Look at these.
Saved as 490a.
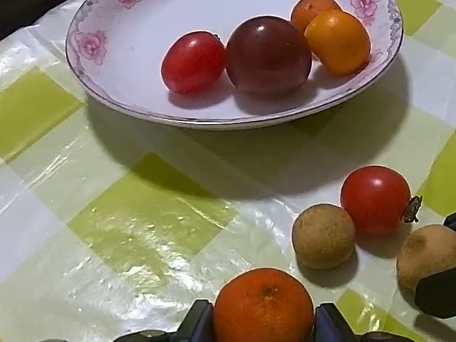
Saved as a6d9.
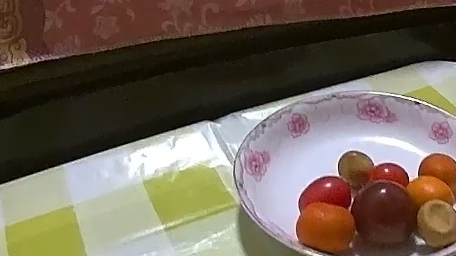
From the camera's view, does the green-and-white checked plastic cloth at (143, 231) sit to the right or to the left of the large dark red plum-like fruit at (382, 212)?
left
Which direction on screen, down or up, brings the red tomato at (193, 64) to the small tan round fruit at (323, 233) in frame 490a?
down
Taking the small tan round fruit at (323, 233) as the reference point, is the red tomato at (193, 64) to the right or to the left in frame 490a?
left
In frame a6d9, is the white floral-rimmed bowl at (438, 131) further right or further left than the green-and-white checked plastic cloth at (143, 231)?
right
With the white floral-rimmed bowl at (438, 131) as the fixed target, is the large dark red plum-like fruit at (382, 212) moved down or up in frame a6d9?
up
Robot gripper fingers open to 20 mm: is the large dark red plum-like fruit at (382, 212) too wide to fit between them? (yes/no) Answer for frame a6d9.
yes
